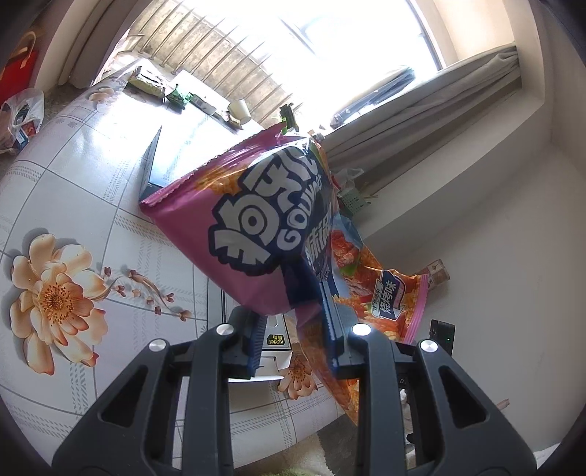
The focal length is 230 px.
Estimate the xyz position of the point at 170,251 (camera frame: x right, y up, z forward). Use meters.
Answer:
(-0.132, -0.019, 0.213)

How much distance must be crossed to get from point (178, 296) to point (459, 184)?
1.657 m

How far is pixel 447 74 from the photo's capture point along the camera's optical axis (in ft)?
3.036

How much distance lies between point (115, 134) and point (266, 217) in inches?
11.64

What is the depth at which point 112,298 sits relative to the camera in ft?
0.440

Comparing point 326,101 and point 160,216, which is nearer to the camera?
point 160,216

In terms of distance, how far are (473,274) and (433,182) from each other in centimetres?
81.7

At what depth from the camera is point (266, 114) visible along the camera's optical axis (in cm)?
206.1

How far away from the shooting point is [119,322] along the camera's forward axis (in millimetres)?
129

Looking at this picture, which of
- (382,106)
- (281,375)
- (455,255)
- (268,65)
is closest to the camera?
(281,375)

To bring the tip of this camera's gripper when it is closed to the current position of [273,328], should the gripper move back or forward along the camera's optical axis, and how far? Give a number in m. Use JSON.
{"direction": "forward", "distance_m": 0.097}

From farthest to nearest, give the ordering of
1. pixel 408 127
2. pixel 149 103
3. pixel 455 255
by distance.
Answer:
1. pixel 455 255
2. pixel 408 127
3. pixel 149 103

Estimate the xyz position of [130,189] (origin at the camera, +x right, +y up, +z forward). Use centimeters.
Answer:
(-18.6, 5.0, 20.3)

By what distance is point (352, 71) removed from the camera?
1800 millimetres

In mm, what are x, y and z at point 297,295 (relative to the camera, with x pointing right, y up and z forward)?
(1, -24, 84)

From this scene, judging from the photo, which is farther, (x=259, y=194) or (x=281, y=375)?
(x=281, y=375)

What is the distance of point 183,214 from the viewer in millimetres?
64

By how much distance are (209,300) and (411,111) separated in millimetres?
1509

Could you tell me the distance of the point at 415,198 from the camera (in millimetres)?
1318

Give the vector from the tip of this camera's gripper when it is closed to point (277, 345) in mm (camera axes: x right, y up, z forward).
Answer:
(-18, -83, 86)

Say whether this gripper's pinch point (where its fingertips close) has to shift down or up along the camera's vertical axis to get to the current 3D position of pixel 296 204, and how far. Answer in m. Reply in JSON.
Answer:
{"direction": "up", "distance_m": 0.046}

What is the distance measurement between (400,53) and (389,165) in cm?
135.3

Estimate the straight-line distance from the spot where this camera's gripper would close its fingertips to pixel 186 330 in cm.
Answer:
12.5

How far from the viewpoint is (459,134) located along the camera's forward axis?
3.978ft

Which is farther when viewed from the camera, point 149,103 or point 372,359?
point 149,103

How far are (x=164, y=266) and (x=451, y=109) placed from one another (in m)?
1.755

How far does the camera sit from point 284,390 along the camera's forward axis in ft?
0.718
